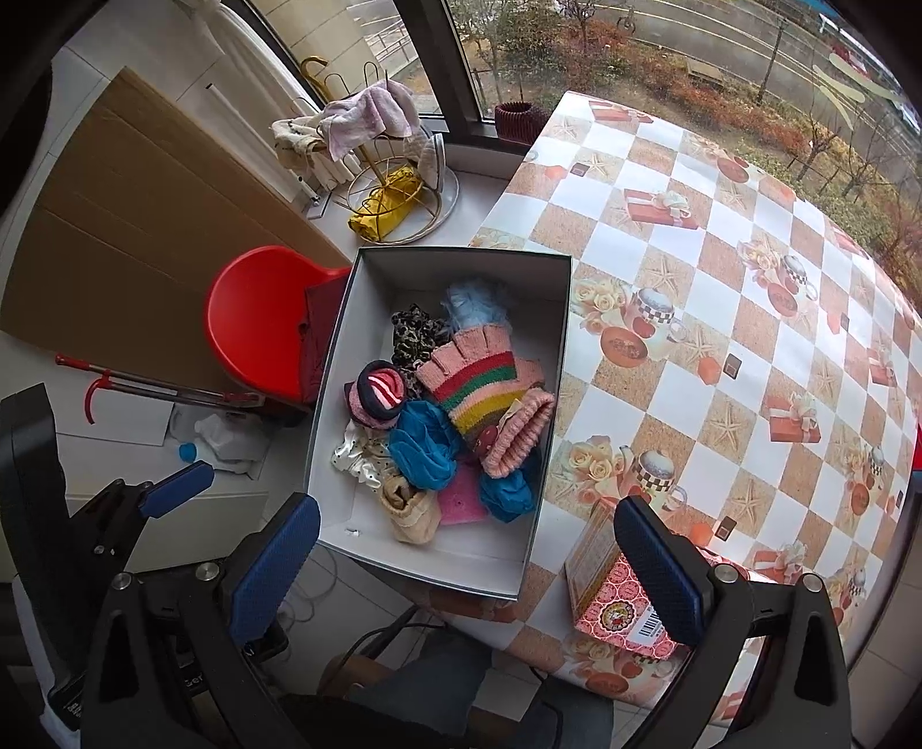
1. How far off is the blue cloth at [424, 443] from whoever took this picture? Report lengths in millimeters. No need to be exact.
309
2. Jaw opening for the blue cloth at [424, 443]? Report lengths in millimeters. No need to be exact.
63
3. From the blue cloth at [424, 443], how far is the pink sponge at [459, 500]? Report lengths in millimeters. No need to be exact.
72
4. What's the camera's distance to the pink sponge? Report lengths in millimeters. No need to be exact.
335
